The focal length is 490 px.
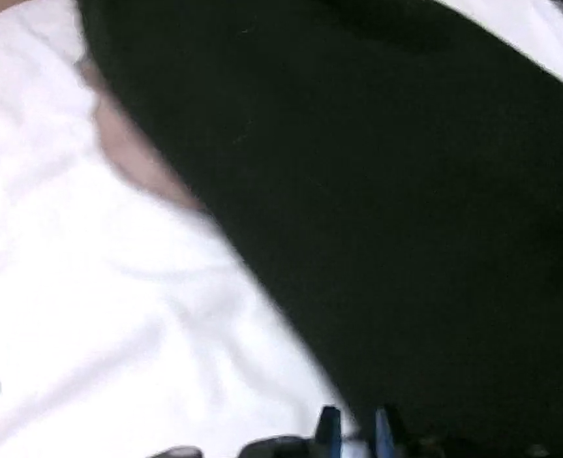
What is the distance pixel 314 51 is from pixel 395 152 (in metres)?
0.103

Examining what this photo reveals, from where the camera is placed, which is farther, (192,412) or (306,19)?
(306,19)

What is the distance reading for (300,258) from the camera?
25.6cm

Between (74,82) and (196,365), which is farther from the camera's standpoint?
(74,82)

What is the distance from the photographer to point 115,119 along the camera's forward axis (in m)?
0.305

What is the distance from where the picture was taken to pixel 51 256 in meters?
0.248

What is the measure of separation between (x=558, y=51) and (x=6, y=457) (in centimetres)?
59.3

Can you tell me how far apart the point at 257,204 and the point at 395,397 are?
12.7 centimetres

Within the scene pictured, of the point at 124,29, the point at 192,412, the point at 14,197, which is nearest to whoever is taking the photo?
the point at 192,412

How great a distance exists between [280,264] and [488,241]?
13.1 cm

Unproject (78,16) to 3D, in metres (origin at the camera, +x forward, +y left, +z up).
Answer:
(0.355, 0.176, 0.183)

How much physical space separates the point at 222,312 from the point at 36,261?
0.111m

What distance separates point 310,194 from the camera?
273mm

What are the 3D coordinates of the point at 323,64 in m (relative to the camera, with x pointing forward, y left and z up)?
(0.335, -0.027, 0.119)

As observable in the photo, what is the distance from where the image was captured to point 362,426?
21.4cm

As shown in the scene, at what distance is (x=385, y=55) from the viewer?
1.189ft

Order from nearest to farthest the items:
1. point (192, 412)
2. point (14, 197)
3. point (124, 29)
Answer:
1. point (192, 412)
2. point (14, 197)
3. point (124, 29)

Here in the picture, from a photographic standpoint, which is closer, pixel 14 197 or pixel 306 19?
pixel 14 197

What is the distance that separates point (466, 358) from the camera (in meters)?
0.235

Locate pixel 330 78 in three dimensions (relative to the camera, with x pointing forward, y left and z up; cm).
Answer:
(32.7, -3.1, 10.7)

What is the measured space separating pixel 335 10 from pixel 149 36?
0.508ft

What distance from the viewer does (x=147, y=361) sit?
22.6 cm

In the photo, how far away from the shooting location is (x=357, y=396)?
0.223 metres
